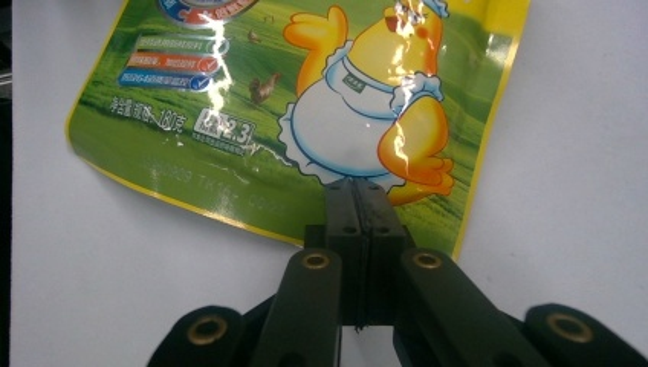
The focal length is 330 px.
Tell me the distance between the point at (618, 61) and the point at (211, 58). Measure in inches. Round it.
8 inches
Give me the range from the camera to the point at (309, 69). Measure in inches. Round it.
4 inches
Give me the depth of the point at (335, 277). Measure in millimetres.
61 millimetres
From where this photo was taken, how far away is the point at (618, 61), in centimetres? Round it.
16 centimetres
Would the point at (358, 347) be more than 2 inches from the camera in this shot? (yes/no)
yes
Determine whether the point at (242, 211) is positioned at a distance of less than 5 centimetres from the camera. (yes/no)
no
